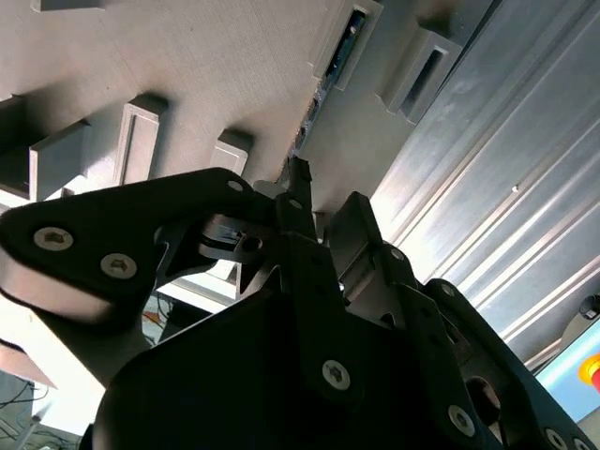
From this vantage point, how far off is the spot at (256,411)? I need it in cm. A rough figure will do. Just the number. 6
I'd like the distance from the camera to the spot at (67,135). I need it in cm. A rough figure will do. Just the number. 18
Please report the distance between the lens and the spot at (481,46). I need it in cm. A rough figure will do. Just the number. 17
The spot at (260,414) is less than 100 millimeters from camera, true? yep
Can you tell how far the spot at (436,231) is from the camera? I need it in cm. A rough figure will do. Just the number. 23
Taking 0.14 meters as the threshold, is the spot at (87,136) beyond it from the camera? yep
